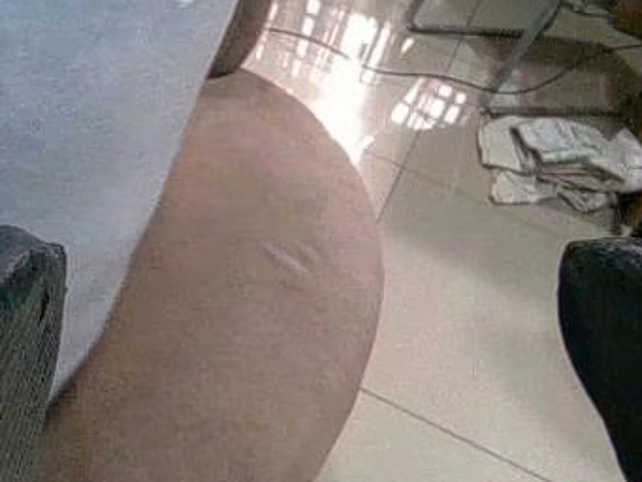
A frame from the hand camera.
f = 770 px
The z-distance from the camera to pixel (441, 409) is 104.0 cm.
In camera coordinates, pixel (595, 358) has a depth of 10.1 cm.
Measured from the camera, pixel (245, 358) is 56.2 cm away.
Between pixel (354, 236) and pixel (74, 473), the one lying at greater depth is pixel (354, 236).
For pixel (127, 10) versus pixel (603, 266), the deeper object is pixel (127, 10).
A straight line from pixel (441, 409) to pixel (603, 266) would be 97.3 cm long.
